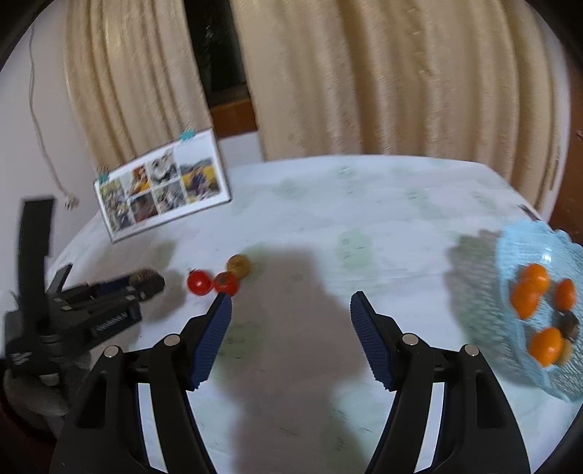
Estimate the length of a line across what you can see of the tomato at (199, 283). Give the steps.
Real span ~ 2.9 cm
Edges: (199, 269), (199, 296)
Span in pixels = 296 - 269 = 27 px
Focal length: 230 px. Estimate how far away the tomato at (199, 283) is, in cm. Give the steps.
Depth = focal length * real span / span in pixels = 230 * 2.9 / 27 = 24.7 cm
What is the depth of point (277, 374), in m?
0.154
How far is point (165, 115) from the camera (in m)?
0.539
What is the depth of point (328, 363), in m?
0.154
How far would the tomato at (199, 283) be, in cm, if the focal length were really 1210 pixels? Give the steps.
Depth = focal length * real span / span in pixels = 1210 * 2.9 / 27 = 130.0 cm
